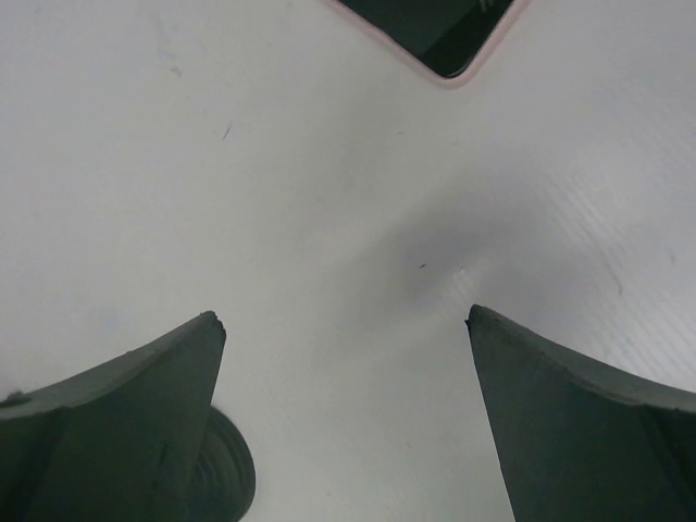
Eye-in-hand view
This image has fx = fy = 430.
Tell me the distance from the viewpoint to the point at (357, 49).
26 cm
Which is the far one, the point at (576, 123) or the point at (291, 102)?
the point at (291, 102)
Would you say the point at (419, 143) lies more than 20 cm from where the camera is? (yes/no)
yes
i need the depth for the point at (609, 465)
7 cm
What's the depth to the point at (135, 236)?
36 cm
